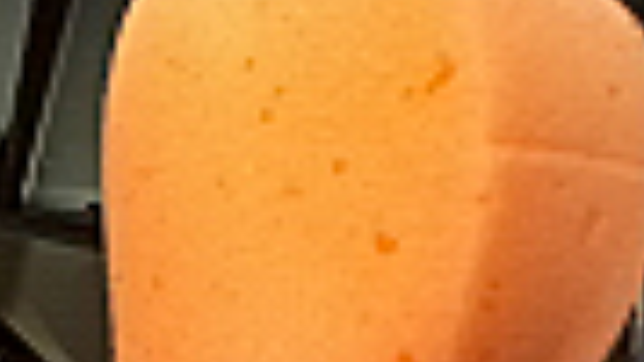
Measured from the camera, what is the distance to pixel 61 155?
1.540 feet

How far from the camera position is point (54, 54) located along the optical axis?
19.17 inches

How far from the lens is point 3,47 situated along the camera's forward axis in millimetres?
465

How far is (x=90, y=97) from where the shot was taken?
0.478 meters

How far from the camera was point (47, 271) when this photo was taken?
24.1 centimetres

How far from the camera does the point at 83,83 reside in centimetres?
48.3

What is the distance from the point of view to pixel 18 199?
461 millimetres

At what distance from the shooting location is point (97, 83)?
480mm
